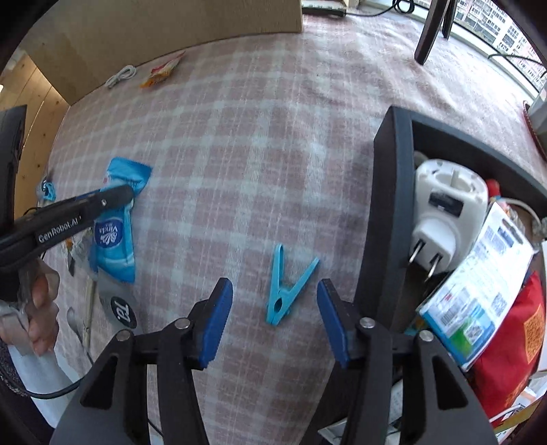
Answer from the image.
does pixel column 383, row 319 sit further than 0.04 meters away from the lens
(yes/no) Yes
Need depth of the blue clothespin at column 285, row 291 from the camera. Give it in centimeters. I'd estimate 15.0 centimeters.
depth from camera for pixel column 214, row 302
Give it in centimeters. Roughly 8.8 centimeters from the viewpoint.
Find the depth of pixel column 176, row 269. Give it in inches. About 6.9 inches.
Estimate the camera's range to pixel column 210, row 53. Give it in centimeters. The camera is 21.2 centimeters from pixel column 210, row 53.
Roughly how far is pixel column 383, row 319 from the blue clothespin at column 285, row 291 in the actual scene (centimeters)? I get 7.5 centimeters.
